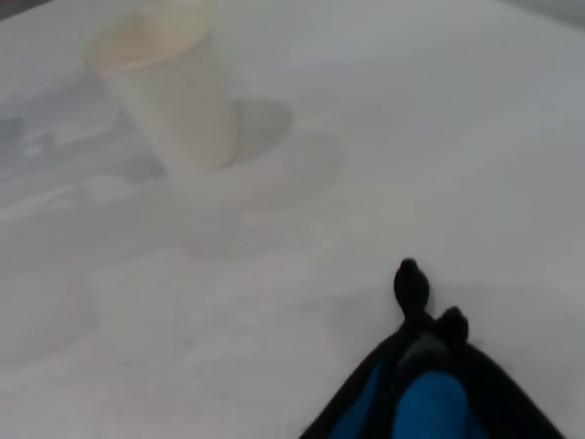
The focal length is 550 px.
(1) For this photo, is the cup @ (169, 91) or the surface at (555, 111) closer to the camera? Reply in plain English.
Solution: The cup @ (169, 91).
(2) For this photo, is the surface at (561, 70) or the surface at (457, 236) closer to the camera? Reply in plain English.
Solution: The surface at (457, 236).
(3) please estimate depth for the surface at (230, 135)
Reply in plain English.
Solution: Close to 34.6cm.
(4) Estimate the camera's range to the surface at (502, 148). Reply in plain English.
Solution: The depth is 33.0cm.
